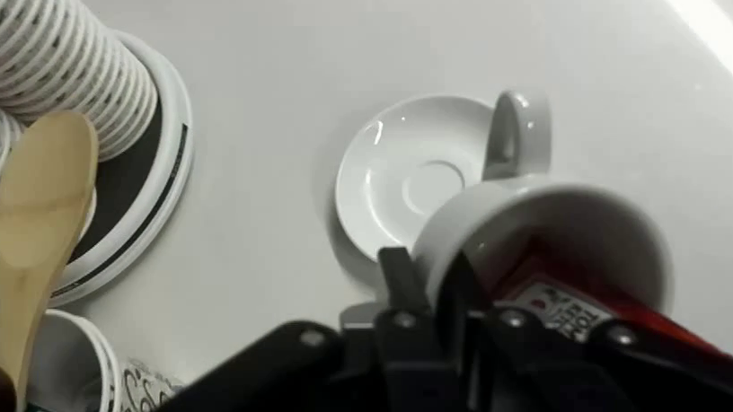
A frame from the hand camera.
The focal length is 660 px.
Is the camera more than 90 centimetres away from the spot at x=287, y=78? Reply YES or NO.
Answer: NO
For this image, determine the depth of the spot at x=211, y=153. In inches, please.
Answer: About 18.8 inches.
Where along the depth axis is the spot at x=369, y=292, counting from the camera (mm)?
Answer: That's 400 millimetres.
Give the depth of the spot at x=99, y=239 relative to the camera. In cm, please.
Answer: It's 43.8 centimetres away.
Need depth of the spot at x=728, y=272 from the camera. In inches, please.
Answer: That's 14.0 inches.
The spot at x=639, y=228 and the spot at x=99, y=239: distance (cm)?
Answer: About 36.4 centimetres, straight-line.
